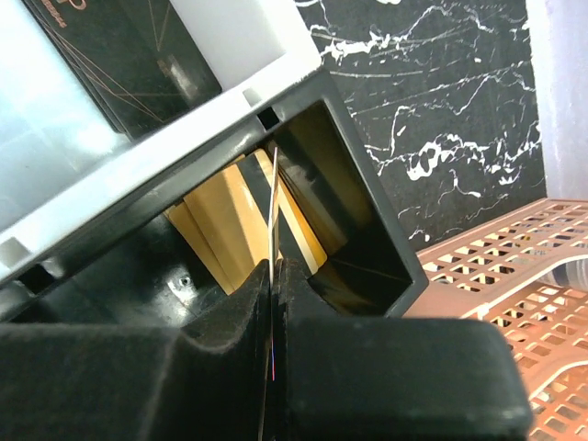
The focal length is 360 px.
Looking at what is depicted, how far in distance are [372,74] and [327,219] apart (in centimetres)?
11.9

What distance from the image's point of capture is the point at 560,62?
0.356m

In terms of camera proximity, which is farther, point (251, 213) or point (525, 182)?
point (525, 182)

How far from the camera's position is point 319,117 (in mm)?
152

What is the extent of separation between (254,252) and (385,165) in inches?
4.85

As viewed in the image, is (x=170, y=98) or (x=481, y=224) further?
(x=481, y=224)

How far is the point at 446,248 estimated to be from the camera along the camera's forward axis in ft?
0.960

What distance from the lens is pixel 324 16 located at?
9.11 inches

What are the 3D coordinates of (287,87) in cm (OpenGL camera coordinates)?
(-0.3, 5.1, -13.6)

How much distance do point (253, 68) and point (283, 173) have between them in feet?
0.223

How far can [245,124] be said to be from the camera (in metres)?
0.129

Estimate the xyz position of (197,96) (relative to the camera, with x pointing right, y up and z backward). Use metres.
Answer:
(-0.051, 0.066, -0.187)

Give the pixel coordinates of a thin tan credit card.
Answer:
(274,207)

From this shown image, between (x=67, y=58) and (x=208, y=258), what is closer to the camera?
(x=67, y=58)

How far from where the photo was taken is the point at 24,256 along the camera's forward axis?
10.0 cm

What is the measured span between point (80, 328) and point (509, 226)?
35.9 centimetres

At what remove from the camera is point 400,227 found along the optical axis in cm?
17.3

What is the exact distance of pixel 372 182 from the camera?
162mm
